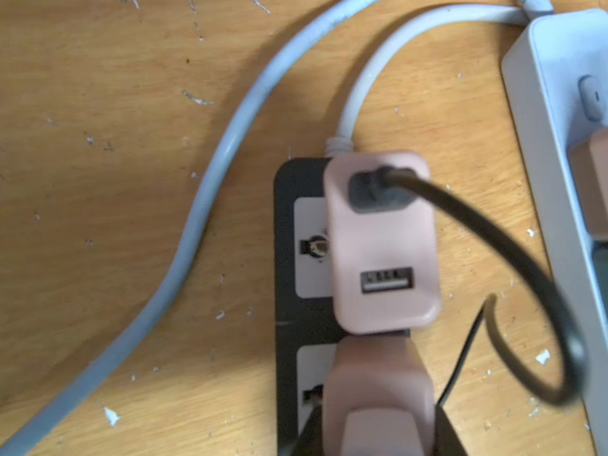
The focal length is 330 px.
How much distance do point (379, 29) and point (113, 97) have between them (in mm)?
121

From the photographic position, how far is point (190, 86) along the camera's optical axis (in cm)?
15.9

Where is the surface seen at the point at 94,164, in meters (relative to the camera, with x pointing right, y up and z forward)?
(-0.084, 0.024, 0.159)

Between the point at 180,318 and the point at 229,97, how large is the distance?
3.61 inches

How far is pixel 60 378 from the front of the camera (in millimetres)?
154

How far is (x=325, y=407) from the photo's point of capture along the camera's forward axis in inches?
3.02

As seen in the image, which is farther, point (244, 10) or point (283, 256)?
point (244, 10)

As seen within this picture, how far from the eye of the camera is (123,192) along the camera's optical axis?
0.517 ft

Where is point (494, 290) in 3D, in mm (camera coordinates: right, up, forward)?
(91, -28, 146)

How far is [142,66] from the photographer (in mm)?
161

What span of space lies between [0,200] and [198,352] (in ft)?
0.314

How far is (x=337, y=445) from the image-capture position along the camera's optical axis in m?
0.074

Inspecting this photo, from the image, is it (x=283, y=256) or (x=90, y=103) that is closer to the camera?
(x=283, y=256)

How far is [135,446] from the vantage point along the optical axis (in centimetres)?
15.0

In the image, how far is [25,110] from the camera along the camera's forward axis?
0.532ft

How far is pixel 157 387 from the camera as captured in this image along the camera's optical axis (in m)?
0.151

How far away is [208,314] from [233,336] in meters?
0.013

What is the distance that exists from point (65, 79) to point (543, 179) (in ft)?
0.692

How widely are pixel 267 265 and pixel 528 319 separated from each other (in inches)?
4.96

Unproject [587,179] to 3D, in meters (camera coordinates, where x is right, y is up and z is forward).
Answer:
(0.112, 0.018, 0.113)
